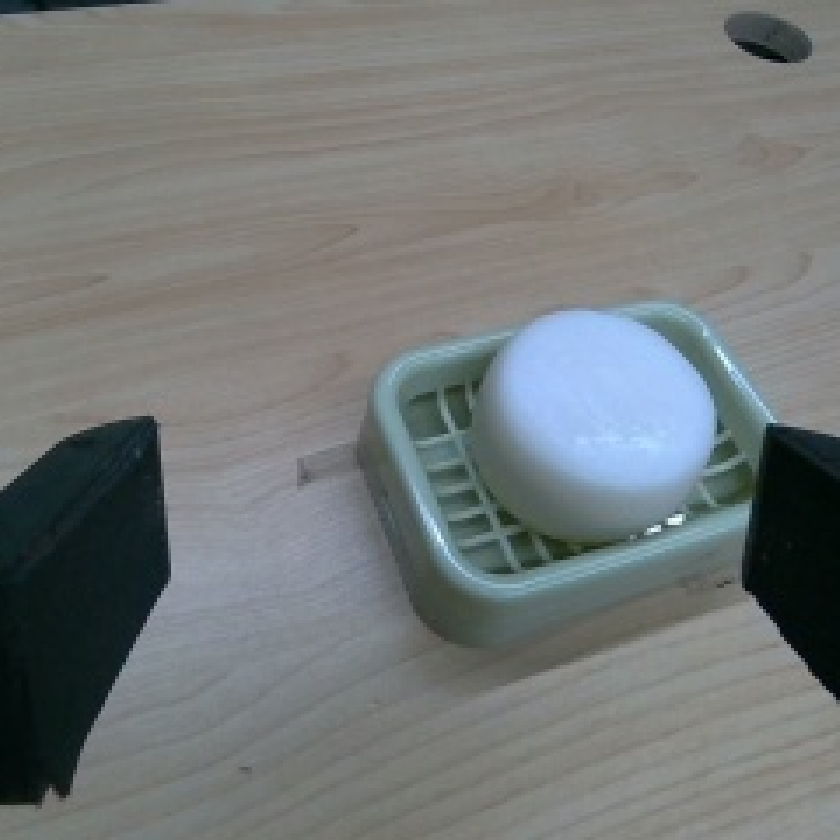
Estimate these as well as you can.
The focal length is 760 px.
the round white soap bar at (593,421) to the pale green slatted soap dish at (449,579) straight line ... 5.6 centimeters
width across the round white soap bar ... 6.3 centimeters
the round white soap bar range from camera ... 20.2 centimeters
